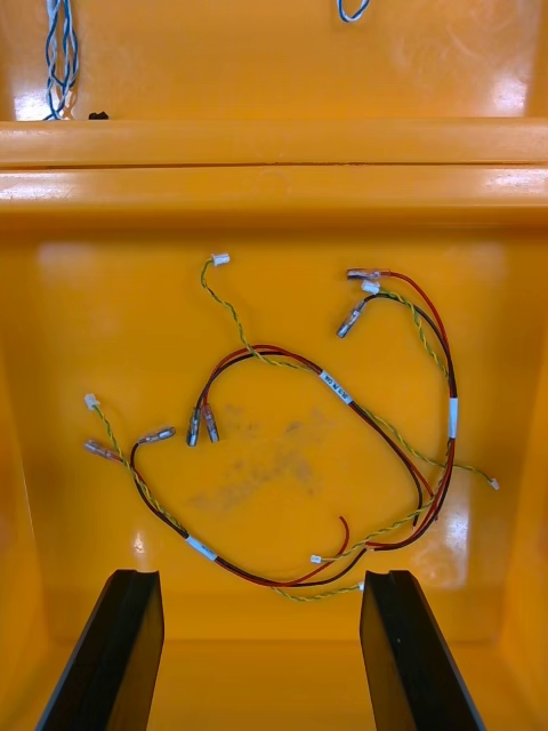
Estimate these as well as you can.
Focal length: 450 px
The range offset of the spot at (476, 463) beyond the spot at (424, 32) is 5.8 centimeters.
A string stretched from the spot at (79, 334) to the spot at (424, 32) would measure 22.4 centimeters.
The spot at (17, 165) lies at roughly 16.3 centimeters from the camera.
